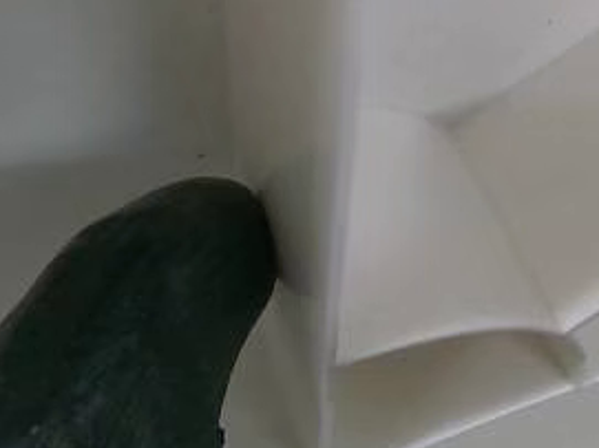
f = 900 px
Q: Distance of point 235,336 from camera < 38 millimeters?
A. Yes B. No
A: B
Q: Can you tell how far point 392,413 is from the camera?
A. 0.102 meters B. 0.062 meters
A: A
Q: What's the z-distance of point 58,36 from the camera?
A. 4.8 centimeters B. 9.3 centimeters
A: B
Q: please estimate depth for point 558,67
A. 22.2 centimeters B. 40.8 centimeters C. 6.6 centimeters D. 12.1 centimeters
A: D
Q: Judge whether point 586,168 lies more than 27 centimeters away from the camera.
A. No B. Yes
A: A
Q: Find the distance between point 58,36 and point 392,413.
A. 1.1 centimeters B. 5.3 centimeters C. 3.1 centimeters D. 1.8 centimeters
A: B
